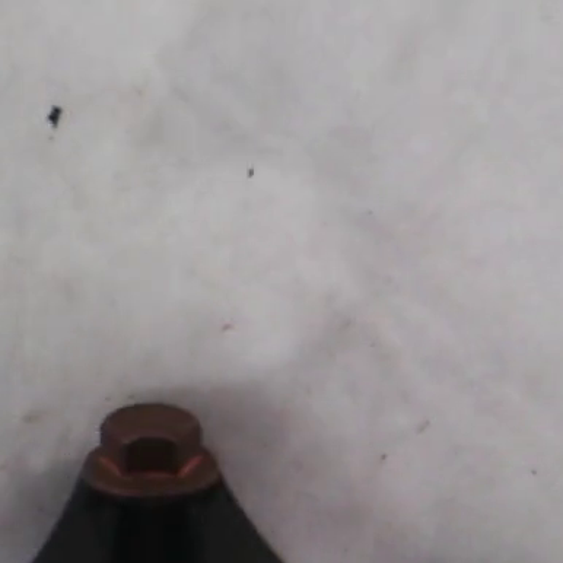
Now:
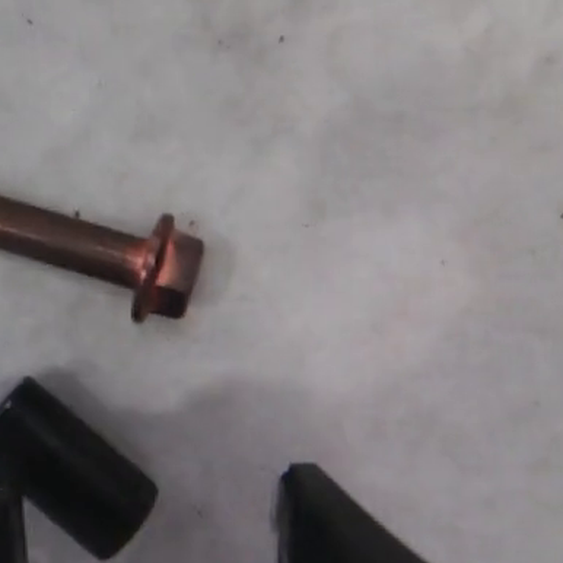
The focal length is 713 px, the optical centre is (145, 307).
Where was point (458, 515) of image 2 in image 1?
out of view
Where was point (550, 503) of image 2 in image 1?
out of view
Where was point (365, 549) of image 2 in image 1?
on the gripper
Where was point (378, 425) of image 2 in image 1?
out of view
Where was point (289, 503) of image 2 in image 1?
on the gripper
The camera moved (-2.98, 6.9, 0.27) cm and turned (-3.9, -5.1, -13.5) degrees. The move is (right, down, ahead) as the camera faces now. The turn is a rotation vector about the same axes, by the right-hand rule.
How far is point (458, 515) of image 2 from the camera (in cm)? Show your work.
Same point in image 1: out of view, so can't triangulate
Depth: about 13.2 cm
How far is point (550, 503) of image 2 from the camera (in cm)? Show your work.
Same point in image 1: out of view, so can't triangulate
Depth: about 13.1 cm
